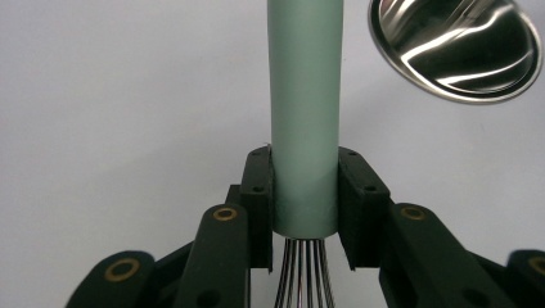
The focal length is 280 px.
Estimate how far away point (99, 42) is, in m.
0.21
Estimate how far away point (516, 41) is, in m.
0.23
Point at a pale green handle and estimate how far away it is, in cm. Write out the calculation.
Position in the image: (305, 21)
Edges: (271, 119), (338, 119)
Apparent size = 338 - 271 = 67 px
Real size ≈ 2.0 cm
Distance from the camera = focal length * real size / apparent size = 280 * 2.0 / 67 = 8.4 cm
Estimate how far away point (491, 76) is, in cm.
21.5
